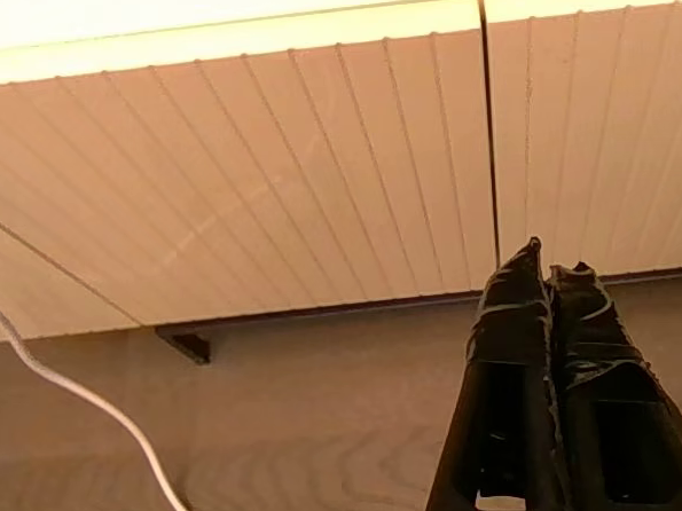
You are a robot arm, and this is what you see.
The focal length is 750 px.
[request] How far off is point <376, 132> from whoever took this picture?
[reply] Around 43.8 centimeters
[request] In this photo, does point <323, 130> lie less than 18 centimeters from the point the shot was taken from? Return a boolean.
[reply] False
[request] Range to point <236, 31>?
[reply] Around 38.6 centimeters
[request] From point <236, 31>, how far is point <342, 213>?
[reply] Around 16.5 centimeters
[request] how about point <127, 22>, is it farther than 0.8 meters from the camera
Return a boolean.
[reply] False
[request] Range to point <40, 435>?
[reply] Around 92.5 centimeters
